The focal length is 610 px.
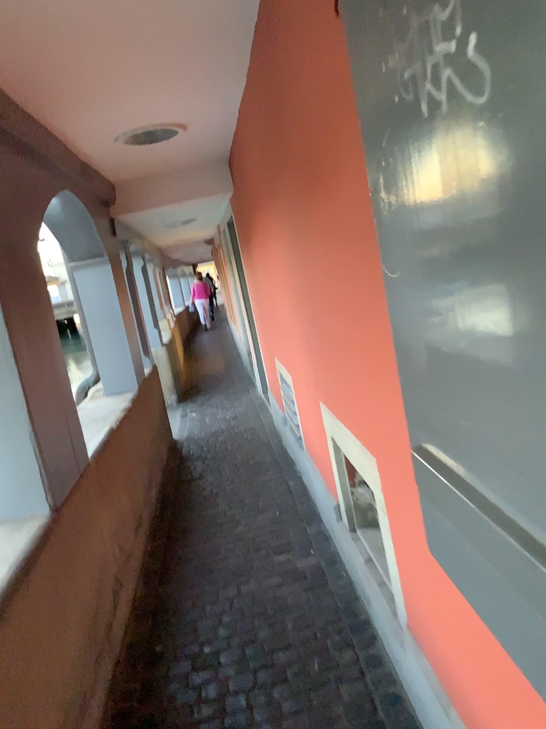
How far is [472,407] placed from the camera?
74cm

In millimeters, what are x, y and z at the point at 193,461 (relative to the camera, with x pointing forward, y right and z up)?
(4750, -614, -821)

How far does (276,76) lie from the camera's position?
195 cm

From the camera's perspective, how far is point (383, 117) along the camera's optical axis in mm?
852

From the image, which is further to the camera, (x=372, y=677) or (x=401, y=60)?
(x=372, y=677)

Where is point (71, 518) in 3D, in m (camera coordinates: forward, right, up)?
(2.20, -0.73, -0.59)

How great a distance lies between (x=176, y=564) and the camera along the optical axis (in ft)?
10.2

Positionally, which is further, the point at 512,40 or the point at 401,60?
the point at 401,60

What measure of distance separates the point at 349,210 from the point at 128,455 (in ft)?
8.47

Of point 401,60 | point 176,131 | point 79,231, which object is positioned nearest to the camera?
point 401,60

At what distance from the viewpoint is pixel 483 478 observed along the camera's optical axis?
0.74m

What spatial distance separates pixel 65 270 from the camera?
4234 millimetres

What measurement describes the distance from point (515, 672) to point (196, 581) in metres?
2.10

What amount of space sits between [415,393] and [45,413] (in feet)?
5.40

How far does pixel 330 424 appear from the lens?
8.03 feet

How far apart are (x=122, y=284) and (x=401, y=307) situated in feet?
12.2

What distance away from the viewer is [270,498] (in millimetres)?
3727

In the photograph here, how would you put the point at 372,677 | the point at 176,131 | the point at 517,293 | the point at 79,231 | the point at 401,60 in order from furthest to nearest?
the point at 79,231 → the point at 176,131 → the point at 372,677 → the point at 401,60 → the point at 517,293

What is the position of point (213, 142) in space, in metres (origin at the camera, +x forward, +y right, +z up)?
(3.70, -0.36, 1.31)

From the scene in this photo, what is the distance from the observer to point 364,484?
235 centimetres

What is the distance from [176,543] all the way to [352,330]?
7.24 feet

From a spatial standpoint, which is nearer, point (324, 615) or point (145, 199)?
point (324, 615)

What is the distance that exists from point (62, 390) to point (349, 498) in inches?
48.7
